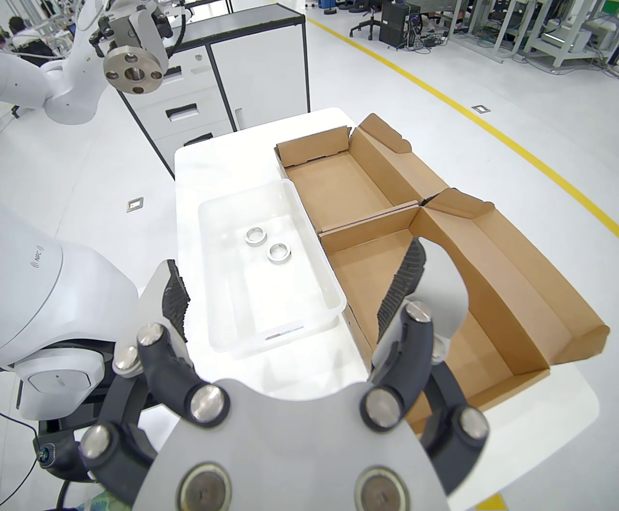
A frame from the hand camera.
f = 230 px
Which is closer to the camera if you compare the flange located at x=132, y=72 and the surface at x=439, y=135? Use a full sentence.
Between the flange located at x=132, y=72 and the surface at x=439, y=135, the one that comes first in depth is the flange located at x=132, y=72.
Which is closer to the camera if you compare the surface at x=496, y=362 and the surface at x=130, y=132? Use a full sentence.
Between the surface at x=496, y=362 and the surface at x=130, y=132, the one that comes first in depth is the surface at x=496, y=362.
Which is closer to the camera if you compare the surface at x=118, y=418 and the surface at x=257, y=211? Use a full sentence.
Between the surface at x=118, y=418 and the surface at x=257, y=211, the one that comes first in depth is the surface at x=118, y=418.
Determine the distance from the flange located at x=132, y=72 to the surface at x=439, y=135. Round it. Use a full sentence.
Measured in 3D, the distance from the flange located at x=132, y=72 to the surface at x=439, y=135 is 212 cm.
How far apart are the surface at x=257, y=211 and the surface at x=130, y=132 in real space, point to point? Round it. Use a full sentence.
The 3D distance between the surface at x=257, y=211 and the surface at x=130, y=132 comes to 243 cm.
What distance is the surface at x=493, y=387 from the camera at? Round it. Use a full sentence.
In this image, the depth of the surface at x=493, y=387 is roughly 32 cm.
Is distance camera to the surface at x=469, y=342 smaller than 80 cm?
Yes.
